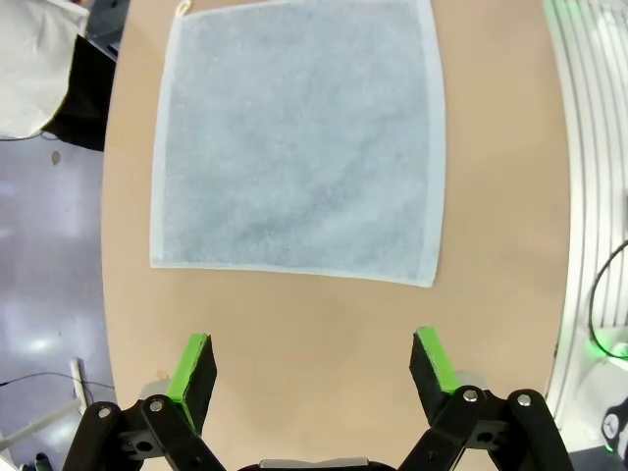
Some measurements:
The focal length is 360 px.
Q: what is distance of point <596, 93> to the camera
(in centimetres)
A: That's 42 centimetres.
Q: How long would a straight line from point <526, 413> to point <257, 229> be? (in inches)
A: About 14 inches, straight-line.
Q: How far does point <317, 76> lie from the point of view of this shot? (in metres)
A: About 0.37 metres from the camera.
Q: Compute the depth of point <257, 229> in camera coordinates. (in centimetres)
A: 40 centimetres.
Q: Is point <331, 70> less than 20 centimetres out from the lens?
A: No
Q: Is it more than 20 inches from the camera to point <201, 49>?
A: No
